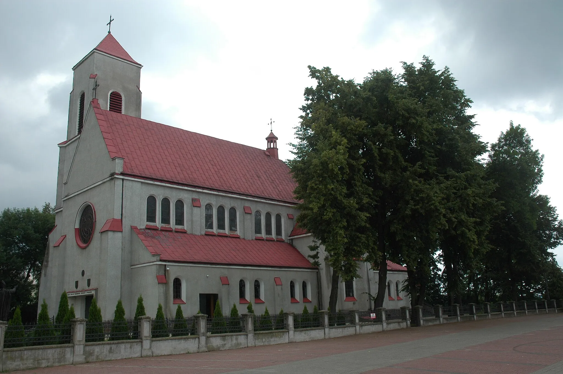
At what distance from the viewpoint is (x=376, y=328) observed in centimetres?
2656

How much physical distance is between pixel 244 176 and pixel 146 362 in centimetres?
2034

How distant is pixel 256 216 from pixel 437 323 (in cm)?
1389

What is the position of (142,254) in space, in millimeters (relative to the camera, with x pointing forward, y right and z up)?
(25703, -7440, -3643)

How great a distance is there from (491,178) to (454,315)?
1152 centimetres

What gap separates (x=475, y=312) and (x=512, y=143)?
49.1 feet

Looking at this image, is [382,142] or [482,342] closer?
[482,342]

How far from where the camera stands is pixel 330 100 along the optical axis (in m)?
29.4

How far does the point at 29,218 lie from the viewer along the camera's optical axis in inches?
1734

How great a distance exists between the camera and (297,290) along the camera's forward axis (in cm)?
3122

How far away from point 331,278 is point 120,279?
13.9 m

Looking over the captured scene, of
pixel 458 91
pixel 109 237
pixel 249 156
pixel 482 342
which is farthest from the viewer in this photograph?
pixel 249 156

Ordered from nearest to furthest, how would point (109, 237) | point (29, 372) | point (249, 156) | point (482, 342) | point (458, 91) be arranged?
point (29, 372)
point (482, 342)
point (109, 237)
point (458, 91)
point (249, 156)

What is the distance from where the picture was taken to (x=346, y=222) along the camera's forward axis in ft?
83.7

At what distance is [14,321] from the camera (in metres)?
15.9

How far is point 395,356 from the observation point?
48.9 ft

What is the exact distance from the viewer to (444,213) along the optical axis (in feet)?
84.9

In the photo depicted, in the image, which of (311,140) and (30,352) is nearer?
(30,352)

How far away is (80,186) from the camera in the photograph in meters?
29.9

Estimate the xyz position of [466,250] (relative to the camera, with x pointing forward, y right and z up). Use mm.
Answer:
(28734, 11065, -3776)

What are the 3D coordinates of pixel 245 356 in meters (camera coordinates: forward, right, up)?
(17.02, -1.27, -6.00)

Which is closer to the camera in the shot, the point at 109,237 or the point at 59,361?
the point at 59,361

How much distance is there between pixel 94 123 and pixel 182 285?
11.9 metres
